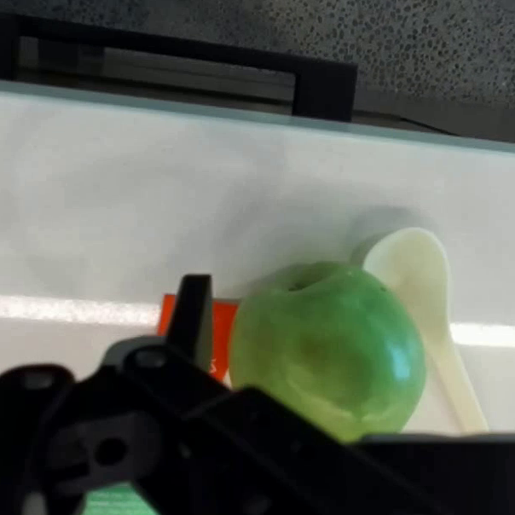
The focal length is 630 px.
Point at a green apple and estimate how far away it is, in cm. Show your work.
Location: (326, 347)
Opposite edges: (243, 300), (422, 389)
Size in the image = √((422 − 243)² + (389 − 300)²) = 200 px
Real size ≈ 6.9 cm
Depth = focal length × real size ÷ size in the image = 630 × 6.9 ÷ 200 = 21.7 cm
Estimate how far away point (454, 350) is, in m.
0.267
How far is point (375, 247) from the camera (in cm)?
25.2
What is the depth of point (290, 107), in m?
0.352
